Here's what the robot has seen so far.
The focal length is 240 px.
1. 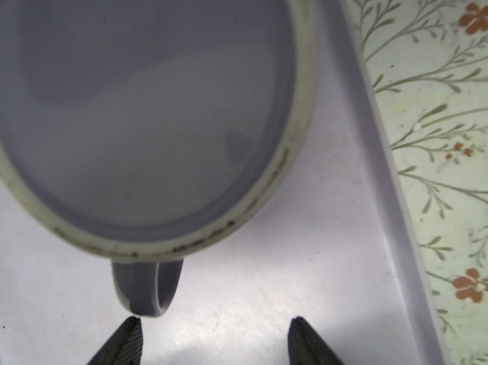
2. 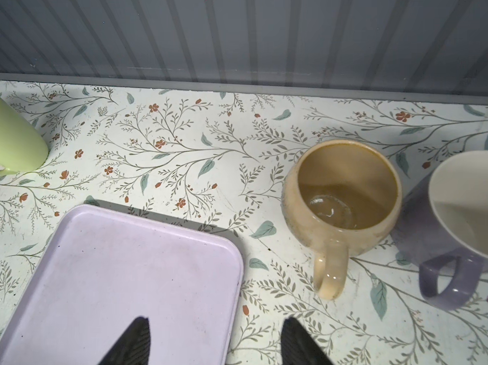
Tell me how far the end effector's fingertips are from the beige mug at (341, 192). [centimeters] Estimated at 23 centimetres.
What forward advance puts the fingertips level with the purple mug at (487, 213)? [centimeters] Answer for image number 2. 13 centimetres more.
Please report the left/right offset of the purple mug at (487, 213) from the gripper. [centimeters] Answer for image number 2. Should be 26 centimetres right.
